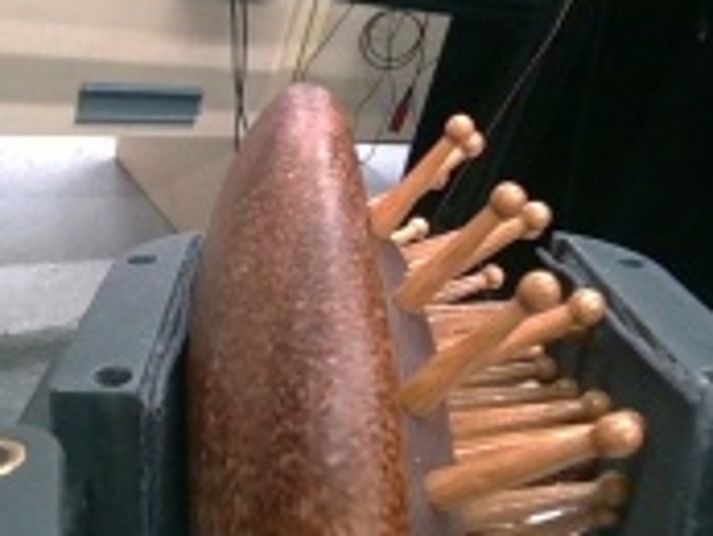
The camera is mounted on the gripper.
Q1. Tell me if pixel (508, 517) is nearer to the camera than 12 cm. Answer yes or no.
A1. Yes.

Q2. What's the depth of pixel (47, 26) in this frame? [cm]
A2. 125.5 cm.

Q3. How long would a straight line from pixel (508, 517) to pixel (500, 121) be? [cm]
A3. 132.6 cm.

